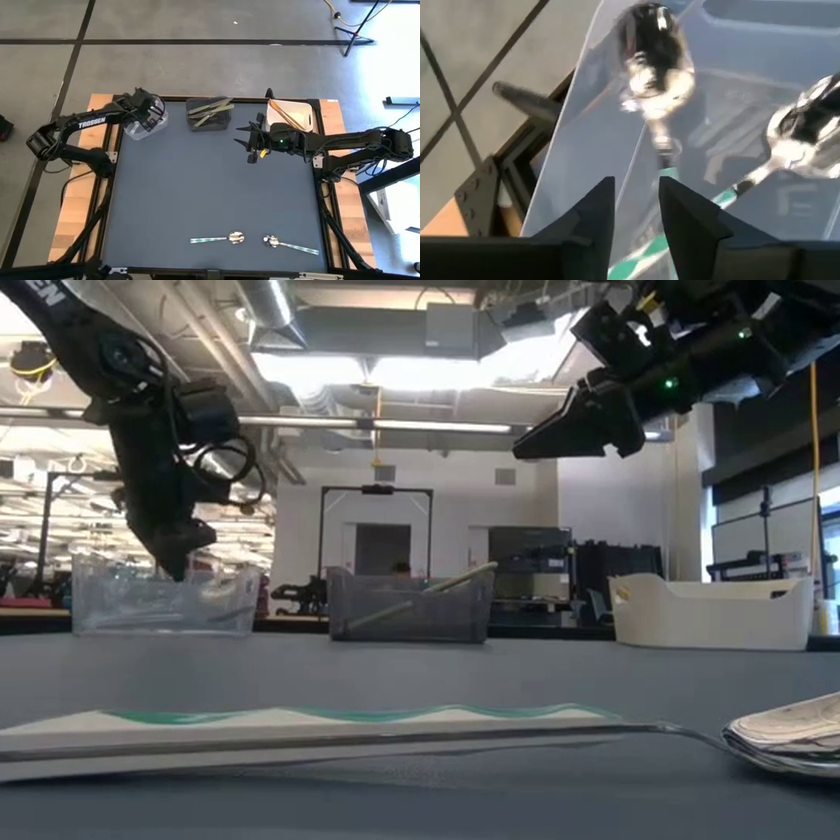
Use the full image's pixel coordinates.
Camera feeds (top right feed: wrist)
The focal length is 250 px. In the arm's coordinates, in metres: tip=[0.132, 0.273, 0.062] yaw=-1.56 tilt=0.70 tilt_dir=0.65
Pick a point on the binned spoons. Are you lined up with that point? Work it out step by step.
Binned spoons: pixel (653, 54)
Where the gripper would land if lowered straight down: (667, 188)
Offset right in the picture: about 0.005 m, ignoring height (the point only appears left of the landing spot because of the viewpoint)
Offset up in the picture: about 0.072 m
Picture right, in the arm's axes = (cos(yaw), sin(yaw)) = (cos(-1.56), sin(-1.56)) = (0.011, -1.000)
Picture up, in the arm's axes = (-sin(yaw), cos(yaw)) = (1.000, 0.011)
Move = offset right * picture right + offset up * picture up = 0.005 * (0.011, -1.000) + 0.072 * (1.000, 0.011) = (0.072, -0.004) m
Goal = tip + move = (0.132, 0.273) + (0.072, -0.004) = (0.204, 0.269) m
Length of the move = sqrt(0.072^2 + (-0.004)^2) = 0.072 m
Lined up (within 0.02 m)? 0.072 >= 0.02, so no
